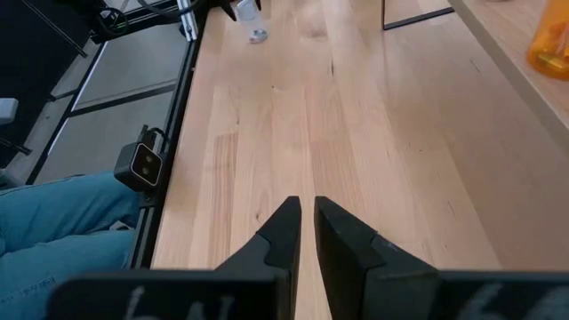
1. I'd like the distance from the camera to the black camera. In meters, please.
about 0.338 m
